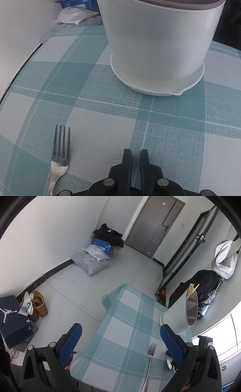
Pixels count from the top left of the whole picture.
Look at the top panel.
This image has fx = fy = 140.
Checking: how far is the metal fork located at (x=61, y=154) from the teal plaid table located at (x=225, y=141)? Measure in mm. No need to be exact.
About 168 mm.
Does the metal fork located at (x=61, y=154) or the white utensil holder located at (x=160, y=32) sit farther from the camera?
The farther one is the metal fork.
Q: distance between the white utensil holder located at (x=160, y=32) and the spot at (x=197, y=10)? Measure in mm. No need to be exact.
Around 28 mm.
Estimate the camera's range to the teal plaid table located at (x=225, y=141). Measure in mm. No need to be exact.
The depth is 110 mm.
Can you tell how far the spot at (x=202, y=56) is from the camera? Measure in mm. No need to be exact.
Its depth is about 111 mm.
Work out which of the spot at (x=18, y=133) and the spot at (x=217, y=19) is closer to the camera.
The spot at (x=217, y=19) is closer to the camera.
